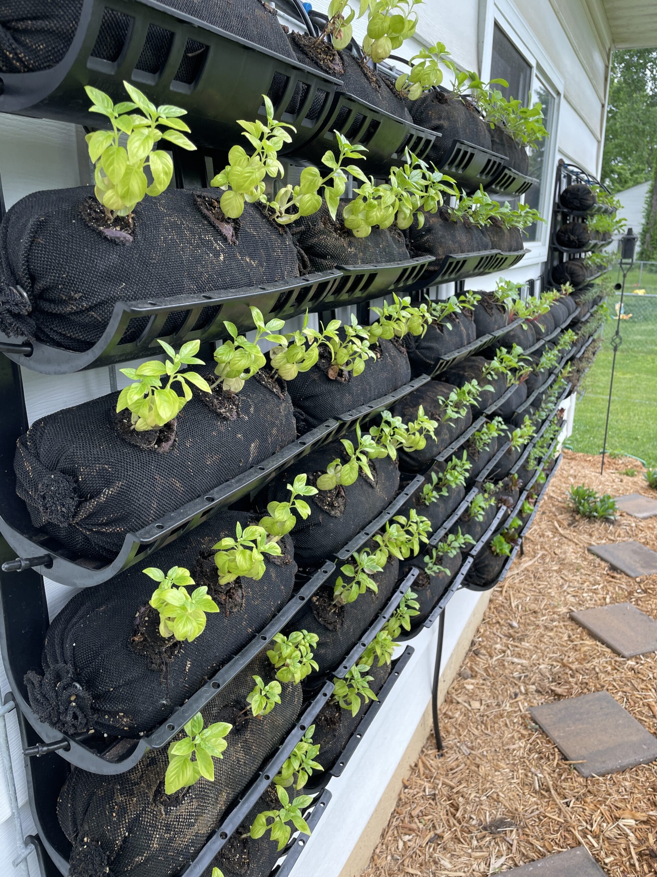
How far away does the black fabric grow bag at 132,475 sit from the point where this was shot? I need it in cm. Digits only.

79

